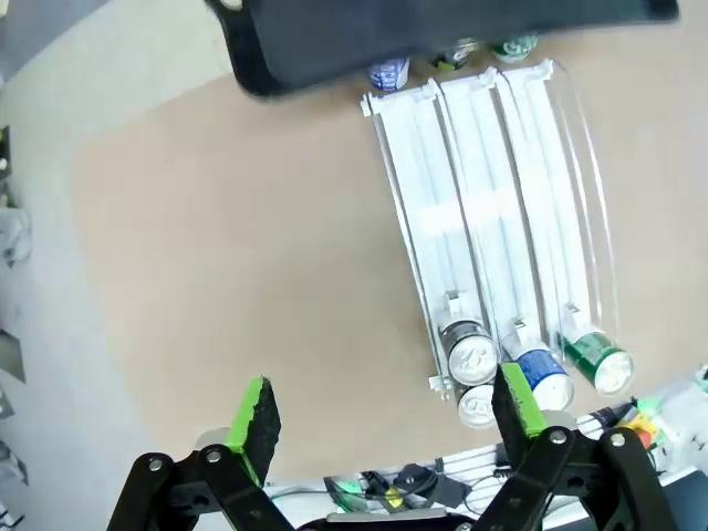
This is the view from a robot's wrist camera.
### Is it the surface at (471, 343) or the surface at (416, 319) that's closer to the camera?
Between the surface at (471, 343) and the surface at (416, 319), the one that comes first in depth is the surface at (471, 343).

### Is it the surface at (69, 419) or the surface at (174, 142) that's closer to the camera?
Between the surface at (69, 419) and the surface at (174, 142), the one that comes first in depth is the surface at (174, 142).

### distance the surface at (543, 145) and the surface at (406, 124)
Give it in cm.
The estimated distance from the surface at (406, 124) to the surface at (543, 145) is 17.3 cm.

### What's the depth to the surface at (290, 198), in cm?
The range from the camera to the surface at (290, 198) is 49.4 cm.

